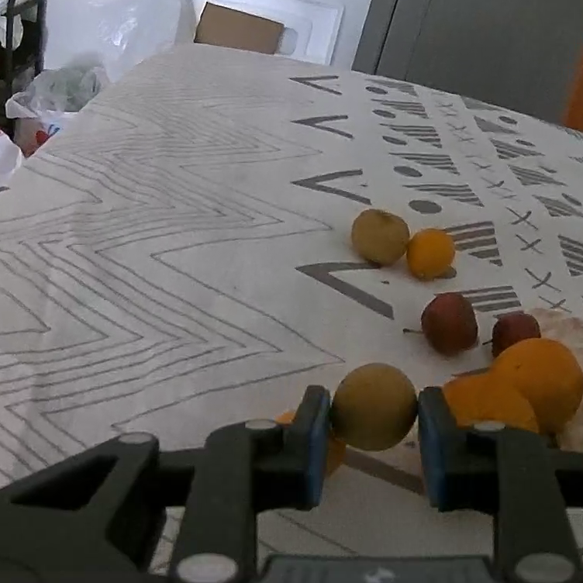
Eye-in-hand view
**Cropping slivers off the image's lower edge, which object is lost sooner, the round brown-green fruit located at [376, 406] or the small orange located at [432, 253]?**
the round brown-green fruit

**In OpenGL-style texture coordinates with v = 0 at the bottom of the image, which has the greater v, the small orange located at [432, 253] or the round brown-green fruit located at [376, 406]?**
the small orange

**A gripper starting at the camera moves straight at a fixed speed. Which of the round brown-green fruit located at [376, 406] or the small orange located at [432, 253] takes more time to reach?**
the small orange

